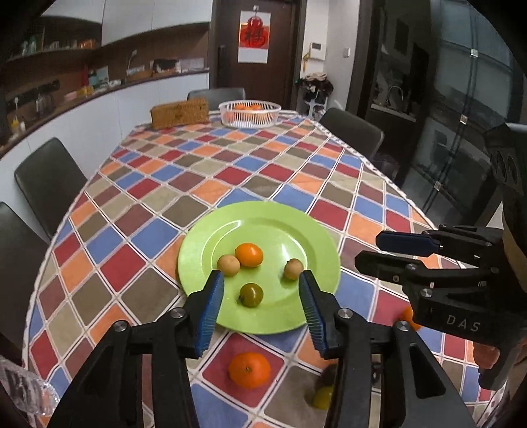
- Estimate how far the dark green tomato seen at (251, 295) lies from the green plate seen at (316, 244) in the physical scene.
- I'd say 13.1 cm.
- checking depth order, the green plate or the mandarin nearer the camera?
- The mandarin, by the look of it.
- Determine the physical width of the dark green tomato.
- I'd say 2.8 cm.
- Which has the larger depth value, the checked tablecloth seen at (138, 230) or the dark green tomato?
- Farther: the checked tablecloth
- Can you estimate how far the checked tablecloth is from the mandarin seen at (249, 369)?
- roughly 28.8 cm
